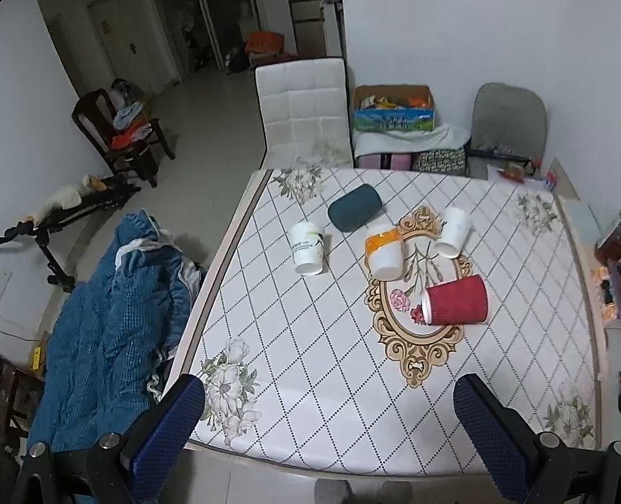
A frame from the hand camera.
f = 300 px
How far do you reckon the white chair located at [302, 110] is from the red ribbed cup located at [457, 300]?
about 45.4 inches
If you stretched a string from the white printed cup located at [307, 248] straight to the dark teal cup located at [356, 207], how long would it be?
about 5.3 inches
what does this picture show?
A gripper's view of a patterned table with several cups on it, in a room with chairs and other household items around.
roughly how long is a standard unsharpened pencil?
About 19 cm
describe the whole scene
Several cups, some upright and some on their sides, sit on a table with a diamond and floral patterned cover. Chairs and a box of stuff are behind the table, and blue bedding is piled up on the left. Two dark gripper fingers show at the bottom of the view.
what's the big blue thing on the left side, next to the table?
It's a bunched-up blue quilt or blanket.
